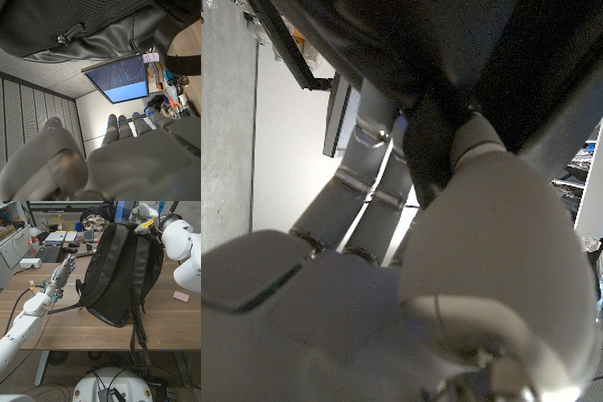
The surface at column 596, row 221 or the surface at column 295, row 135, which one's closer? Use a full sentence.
Checking the surface at column 295, row 135 against the surface at column 596, row 221, the one with less depth is the surface at column 596, row 221.
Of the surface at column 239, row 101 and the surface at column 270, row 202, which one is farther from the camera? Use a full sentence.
Between the surface at column 270, row 202 and the surface at column 239, row 101, the more distant from the lens is the surface at column 270, row 202.
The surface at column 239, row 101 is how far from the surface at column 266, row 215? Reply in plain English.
Straight-line distance, the surface at column 266, row 215 to the surface at column 239, row 101: 2.8 feet.
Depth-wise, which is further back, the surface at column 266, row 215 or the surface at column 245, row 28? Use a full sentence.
Between the surface at column 266, row 215 and the surface at column 245, row 28, the one lying at greater depth is the surface at column 266, row 215.
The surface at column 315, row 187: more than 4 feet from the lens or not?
Yes.
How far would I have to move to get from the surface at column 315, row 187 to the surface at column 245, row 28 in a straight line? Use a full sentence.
The vector from the surface at column 315, row 187 to the surface at column 245, row 28 has a length of 3.5 feet.
